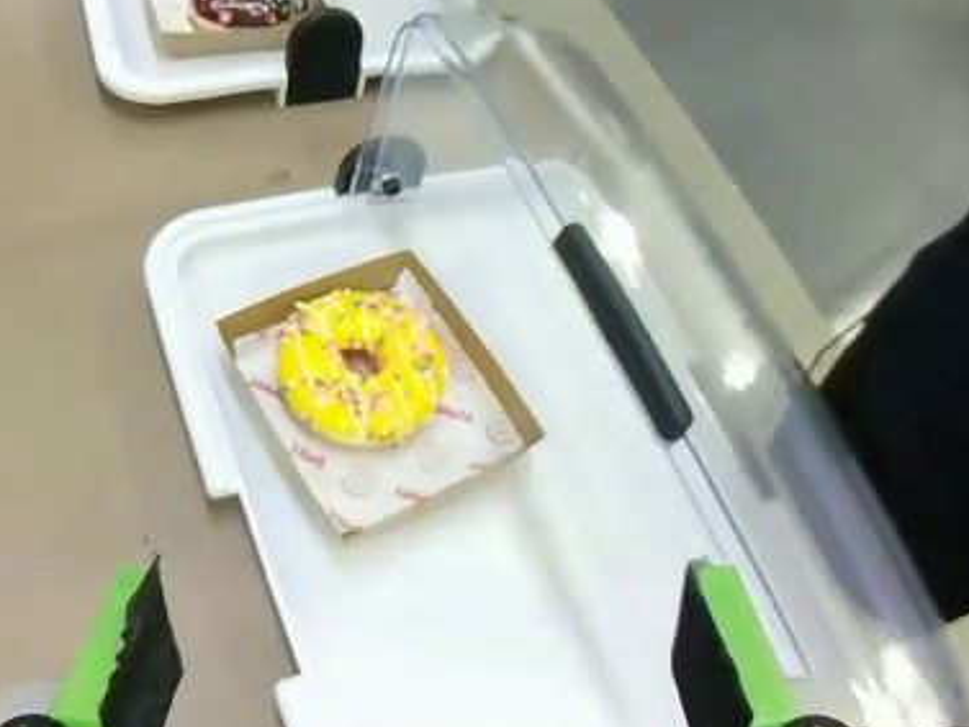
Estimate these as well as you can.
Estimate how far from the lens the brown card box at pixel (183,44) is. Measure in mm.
About 630 mm

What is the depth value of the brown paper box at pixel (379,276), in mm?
About 545 mm

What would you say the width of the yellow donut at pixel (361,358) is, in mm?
About 92 mm

